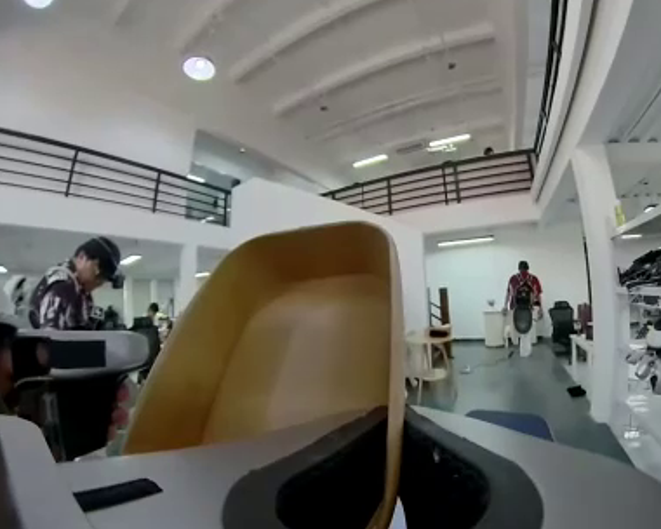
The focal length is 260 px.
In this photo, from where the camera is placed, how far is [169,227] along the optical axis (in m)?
4.66

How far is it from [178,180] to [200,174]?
1285 mm

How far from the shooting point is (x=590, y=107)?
106.4cm

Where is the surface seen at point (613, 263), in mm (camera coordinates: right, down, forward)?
(2033, -37, 1233)

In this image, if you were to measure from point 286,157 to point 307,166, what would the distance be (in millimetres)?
728

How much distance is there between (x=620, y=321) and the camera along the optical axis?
3.855 feet

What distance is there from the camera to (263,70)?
17.873ft

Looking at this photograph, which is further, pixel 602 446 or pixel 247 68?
pixel 247 68

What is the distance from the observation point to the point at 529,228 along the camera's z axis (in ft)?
13.88

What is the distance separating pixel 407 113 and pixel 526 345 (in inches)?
247.67

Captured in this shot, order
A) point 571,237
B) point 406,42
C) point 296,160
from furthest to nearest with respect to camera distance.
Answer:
point 296,160, point 406,42, point 571,237

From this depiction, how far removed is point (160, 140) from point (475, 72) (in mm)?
6781

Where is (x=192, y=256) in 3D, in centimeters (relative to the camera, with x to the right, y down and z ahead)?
(-262.0, -16.2, 487.3)

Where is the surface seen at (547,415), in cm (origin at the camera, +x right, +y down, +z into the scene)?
(188.7, 137.5, 162.7)

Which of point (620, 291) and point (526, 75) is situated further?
point (526, 75)

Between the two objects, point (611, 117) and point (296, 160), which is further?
point (296, 160)

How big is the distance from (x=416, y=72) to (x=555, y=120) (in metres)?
4.59

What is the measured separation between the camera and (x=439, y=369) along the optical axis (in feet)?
9.23

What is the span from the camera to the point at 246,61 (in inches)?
203.11

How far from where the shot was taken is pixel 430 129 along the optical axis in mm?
6802

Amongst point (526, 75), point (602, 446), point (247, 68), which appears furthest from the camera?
point (247, 68)

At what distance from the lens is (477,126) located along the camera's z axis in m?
6.23

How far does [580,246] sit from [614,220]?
3.52 meters
